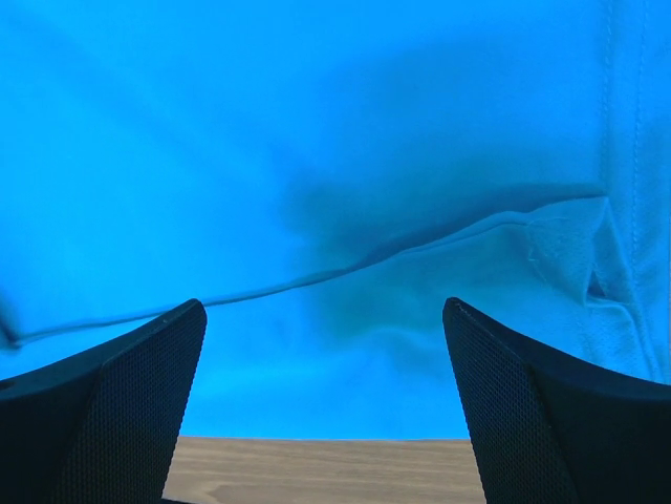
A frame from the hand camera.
Relative to the camera, point x=385, y=326 sits at a depth of 18.8 cm.
Relative to the camera, point x=523, y=208 sits at a depth of 14.9 cm.
Relative to the camera, point x=316, y=30 sits at a depth of 14.5 cm.
Relative to the camera, point x=287, y=90 sits at a depth of 15.8 cm.
Relative to the camera, point x=106, y=464 sits at a depth of 8.7 cm.
Relative to the camera, point x=24, y=349 sits at a depth of 29.0 cm.
The distance from the camera to point x=168, y=117 is 17.7 cm.
